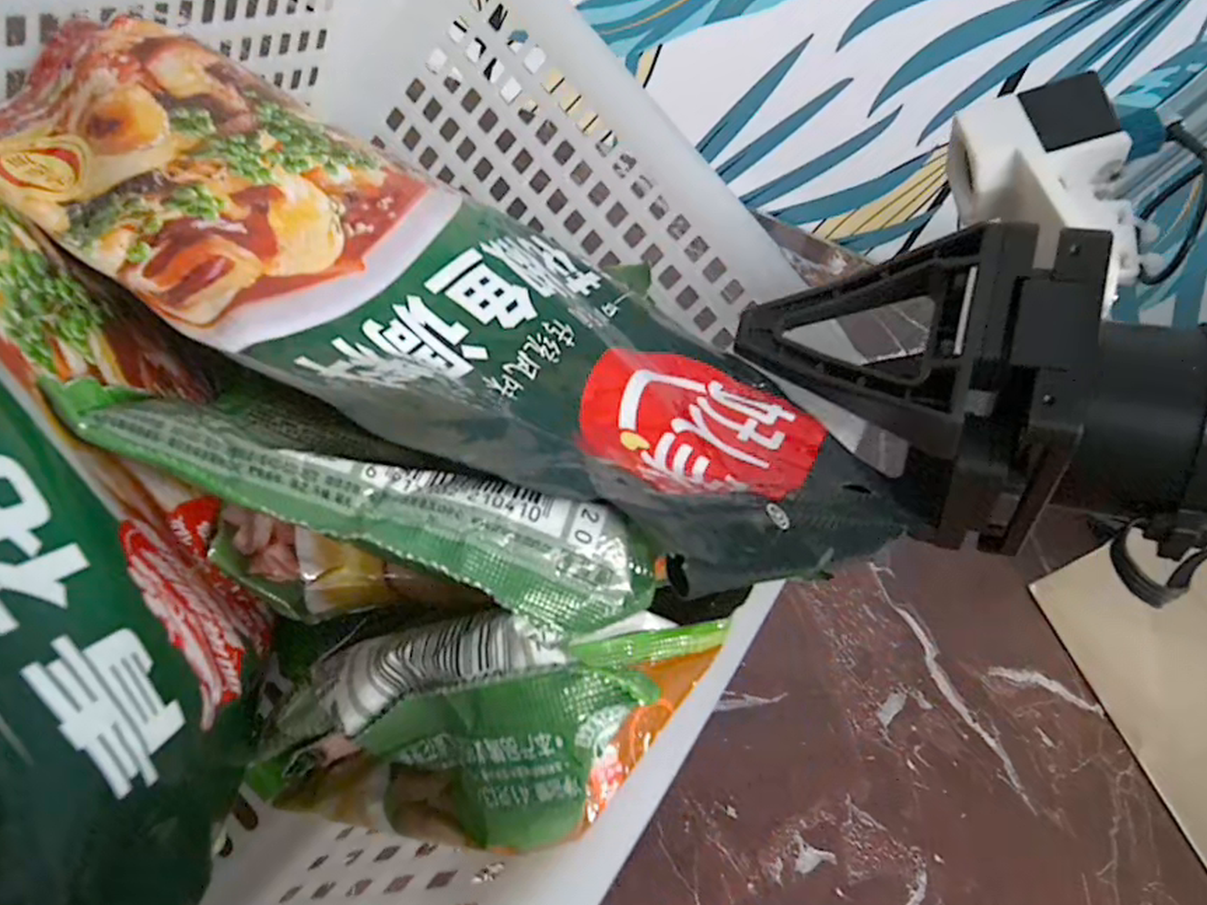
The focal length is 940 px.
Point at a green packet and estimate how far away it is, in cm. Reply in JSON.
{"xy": [261, 448], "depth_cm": 17.1}
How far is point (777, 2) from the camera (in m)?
0.57
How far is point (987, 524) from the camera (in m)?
0.29
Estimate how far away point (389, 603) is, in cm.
18.6
